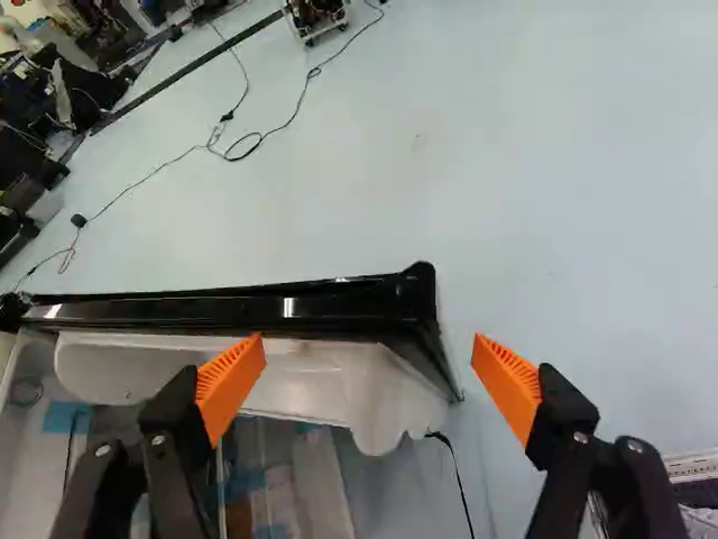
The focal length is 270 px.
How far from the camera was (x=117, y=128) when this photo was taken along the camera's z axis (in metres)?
3.284

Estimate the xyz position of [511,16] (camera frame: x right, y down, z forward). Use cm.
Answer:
(91.1, -171.4, 168.3)

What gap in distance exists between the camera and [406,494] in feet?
2.457

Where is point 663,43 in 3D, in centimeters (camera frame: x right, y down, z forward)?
(143.0, -116.0, 120.6)

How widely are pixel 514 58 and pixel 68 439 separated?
2.228m

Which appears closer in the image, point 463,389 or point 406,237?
point 463,389

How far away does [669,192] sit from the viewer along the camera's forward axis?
914 millimetres

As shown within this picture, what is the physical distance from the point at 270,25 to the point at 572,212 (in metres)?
3.997

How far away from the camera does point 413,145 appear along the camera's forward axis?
4.666 feet

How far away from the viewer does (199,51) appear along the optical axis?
3.595 meters

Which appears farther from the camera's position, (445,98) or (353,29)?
(353,29)

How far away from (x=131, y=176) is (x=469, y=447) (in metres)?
3.318

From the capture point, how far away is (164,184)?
214.7 cm

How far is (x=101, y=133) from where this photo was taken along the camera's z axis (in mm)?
3451

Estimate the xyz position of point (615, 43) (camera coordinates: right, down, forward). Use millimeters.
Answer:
(1253, -1216, 1300)

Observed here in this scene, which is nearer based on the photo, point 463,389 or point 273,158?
point 463,389

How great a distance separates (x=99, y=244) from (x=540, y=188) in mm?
2990

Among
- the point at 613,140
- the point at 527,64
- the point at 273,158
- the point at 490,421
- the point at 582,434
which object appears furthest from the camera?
the point at 273,158

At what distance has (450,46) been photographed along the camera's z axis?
1.731 m

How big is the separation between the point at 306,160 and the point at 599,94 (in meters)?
1.521

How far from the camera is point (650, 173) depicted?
965 mm

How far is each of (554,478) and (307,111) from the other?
229.1 centimetres

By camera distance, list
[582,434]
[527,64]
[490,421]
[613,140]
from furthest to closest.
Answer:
[527,64] > [613,140] > [490,421] > [582,434]
